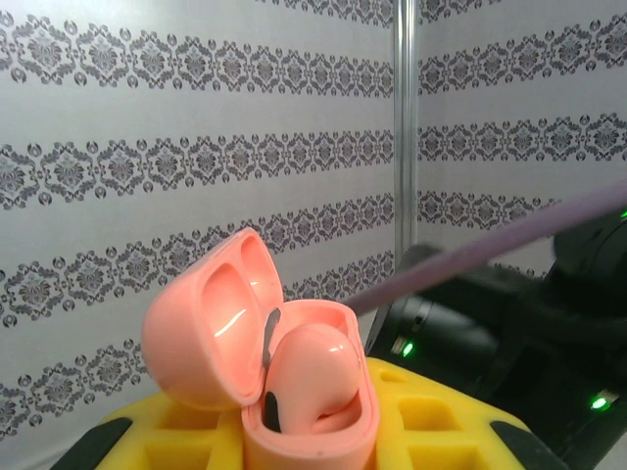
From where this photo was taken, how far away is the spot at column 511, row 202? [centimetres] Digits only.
70.4
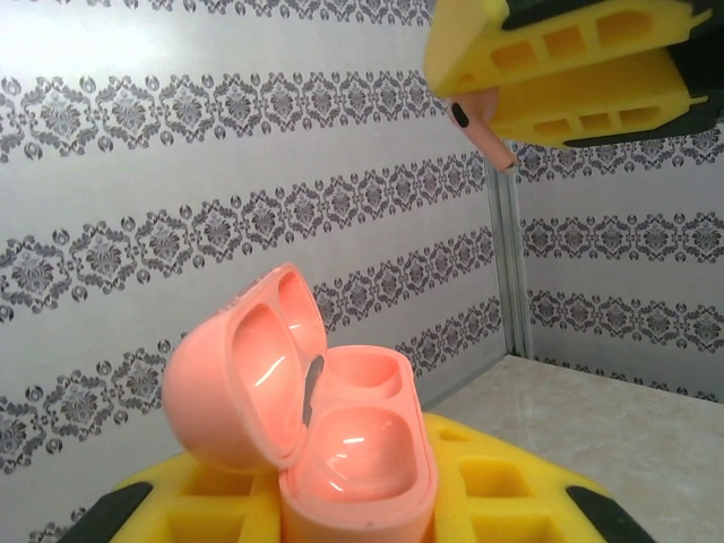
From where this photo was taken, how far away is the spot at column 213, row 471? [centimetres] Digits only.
6.9
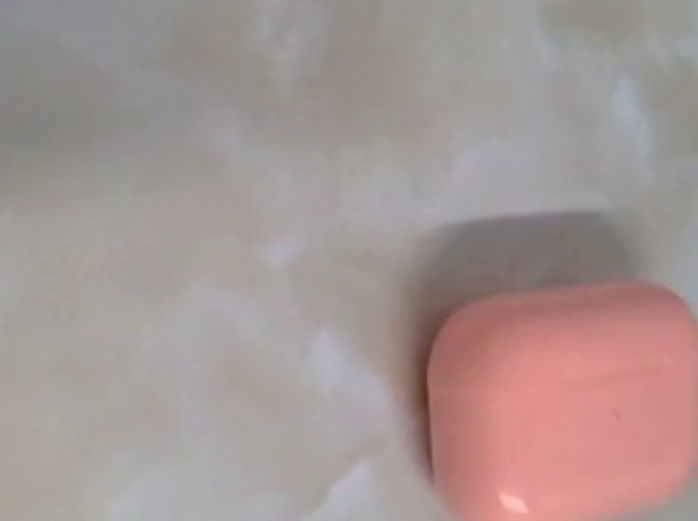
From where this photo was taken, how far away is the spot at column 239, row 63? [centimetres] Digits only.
16.0
